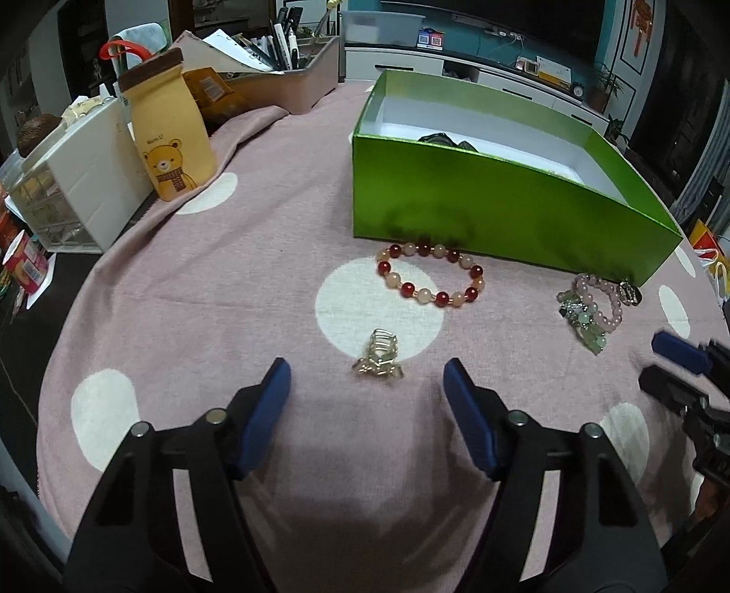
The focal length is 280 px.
Operator: How far does the spot at pixel [242, 366] lie from the point of view of this shot?
(A) 28.1 cm
(B) 13.3 cm
Robot: (B)
Operator: Based on this photo, what's the distance between the spot at pixel [606, 273] and the spot at pixel [528, 228]?
(A) 10.0 cm
(B) 17.9 cm
(C) 32.1 cm
(D) 5.6 cm
Robot: (A)
Operator: how far away is the spot at pixel [348, 176] from the spot at pixel [242, 366]
(A) 33.9 cm
(B) 17.5 cm
Robot: (B)
Operator: Give me the depth of the spot at pixel [348, 176].
(A) 64.2 cm
(B) 45.5 cm
(C) 22.9 cm
(D) 32.3 cm
Robot: (C)
Operator: does the spot at pixel [137, 395] exceed 6 cm in distance from the camera
(A) No
(B) Yes
Robot: (B)
Operator: Measure the spot at pixel [464, 514] to the spot at pixel [137, 395], straight line.
(A) 18.6 cm
(B) 54.5 cm
(C) 31.9 cm
Robot: (A)
Operator: Report the depth value at the spot at pixel [606, 273].
(A) 16.8 cm
(B) 4.0 cm
(C) 8.2 cm
(D) 1.9 cm
Robot: (A)
